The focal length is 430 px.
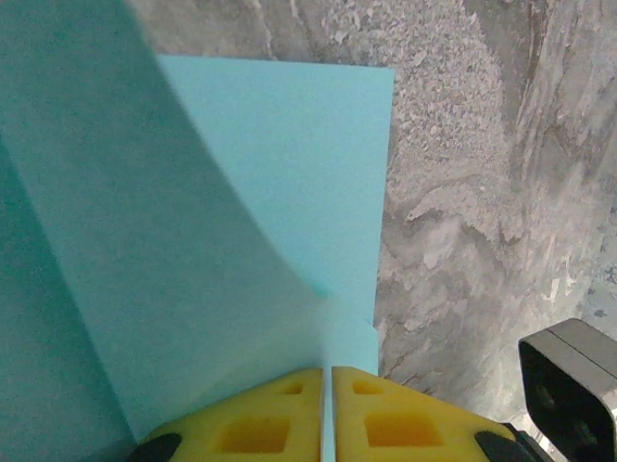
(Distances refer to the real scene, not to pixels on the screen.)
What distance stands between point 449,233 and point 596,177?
0.934ft

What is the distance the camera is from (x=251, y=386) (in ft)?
0.263

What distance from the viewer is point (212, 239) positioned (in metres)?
0.066

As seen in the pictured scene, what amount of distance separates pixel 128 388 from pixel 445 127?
99 millimetres

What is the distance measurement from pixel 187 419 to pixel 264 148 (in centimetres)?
4.6

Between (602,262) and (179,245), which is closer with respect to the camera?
(179,245)

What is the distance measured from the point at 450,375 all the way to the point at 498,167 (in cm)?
8.7

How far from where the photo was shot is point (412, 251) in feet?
0.392

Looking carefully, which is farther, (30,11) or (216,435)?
(216,435)

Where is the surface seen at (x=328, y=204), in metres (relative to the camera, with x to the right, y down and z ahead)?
(0.004, -0.005, 0.085)

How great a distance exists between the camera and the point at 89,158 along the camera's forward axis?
5.0cm

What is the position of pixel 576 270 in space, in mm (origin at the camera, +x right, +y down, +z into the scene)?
(244, 36, 379)

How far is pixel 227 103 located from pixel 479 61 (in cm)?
9.2

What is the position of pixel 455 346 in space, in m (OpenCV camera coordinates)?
(0.060, 0.047, 0.170)

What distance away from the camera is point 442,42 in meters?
0.104

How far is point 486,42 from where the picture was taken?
0.123 metres

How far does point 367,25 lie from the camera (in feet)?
0.268

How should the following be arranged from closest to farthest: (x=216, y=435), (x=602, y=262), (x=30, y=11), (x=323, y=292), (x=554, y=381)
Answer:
1. (x=30, y=11)
2. (x=216, y=435)
3. (x=323, y=292)
4. (x=554, y=381)
5. (x=602, y=262)

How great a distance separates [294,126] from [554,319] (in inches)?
14.34

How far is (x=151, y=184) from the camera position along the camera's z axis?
0.186 ft

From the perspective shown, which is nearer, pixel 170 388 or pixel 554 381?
pixel 170 388

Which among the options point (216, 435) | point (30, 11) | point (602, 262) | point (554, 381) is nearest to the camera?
point (30, 11)

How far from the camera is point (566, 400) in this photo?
0.139m
